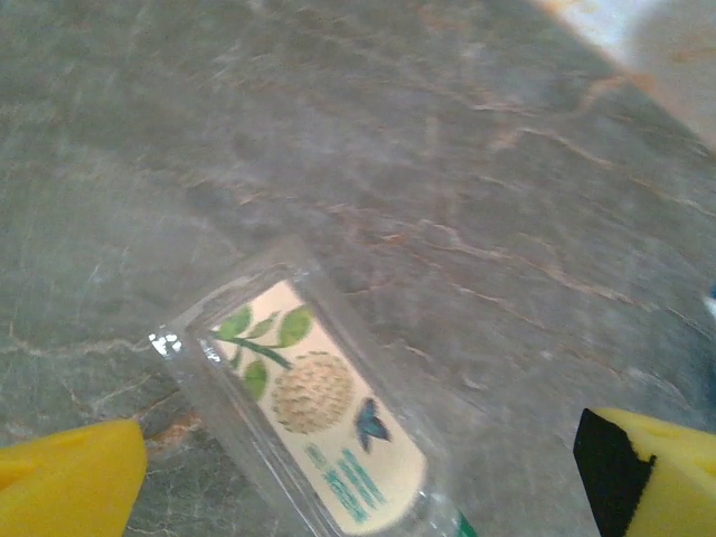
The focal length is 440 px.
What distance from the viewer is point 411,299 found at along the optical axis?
7.93 inches

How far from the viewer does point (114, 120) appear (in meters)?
0.18

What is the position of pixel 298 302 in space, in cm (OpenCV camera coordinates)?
(-1.6, 1.0, 13.0)

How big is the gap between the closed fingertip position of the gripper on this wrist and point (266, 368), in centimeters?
4.1

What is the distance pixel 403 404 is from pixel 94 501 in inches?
5.29

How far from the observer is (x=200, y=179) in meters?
0.18

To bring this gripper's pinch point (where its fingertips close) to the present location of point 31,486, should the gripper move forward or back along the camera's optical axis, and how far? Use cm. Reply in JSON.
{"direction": "back", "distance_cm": 2.7}

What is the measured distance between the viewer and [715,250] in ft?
0.83

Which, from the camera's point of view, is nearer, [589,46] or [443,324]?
[443,324]

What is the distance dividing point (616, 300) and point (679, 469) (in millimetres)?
192

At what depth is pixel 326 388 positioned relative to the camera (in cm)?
12.7

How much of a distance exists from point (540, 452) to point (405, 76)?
7.61 inches

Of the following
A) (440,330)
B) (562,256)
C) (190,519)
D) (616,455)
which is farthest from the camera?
(562,256)

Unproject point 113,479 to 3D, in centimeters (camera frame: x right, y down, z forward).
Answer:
(-4.7, 4.1, 8.6)

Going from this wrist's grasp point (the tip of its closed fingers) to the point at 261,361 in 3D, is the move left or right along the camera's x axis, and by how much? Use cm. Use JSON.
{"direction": "left", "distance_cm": 2.7}

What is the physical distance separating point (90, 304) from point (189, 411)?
5.6 cm

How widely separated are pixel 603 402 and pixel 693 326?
75 millimetres

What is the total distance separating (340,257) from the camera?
19.6cm

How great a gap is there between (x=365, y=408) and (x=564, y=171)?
177 mm

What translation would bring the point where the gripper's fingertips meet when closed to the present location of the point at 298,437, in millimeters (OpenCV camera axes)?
(-17, 13, 31)

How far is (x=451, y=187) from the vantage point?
215mm

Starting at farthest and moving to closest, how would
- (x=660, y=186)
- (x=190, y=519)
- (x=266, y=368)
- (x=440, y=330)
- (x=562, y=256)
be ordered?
(x=660, y=186) > (x=562, y=256) > (x=440, y=330) > (x=190, y=519) > (x=266, y=368)

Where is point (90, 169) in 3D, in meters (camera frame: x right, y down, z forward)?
(-0.105, -0.040, 0.175)

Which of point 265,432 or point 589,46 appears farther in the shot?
point 589,46

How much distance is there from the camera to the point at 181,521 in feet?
0.54

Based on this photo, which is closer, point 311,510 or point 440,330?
point 311,510

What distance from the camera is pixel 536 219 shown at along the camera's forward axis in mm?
225
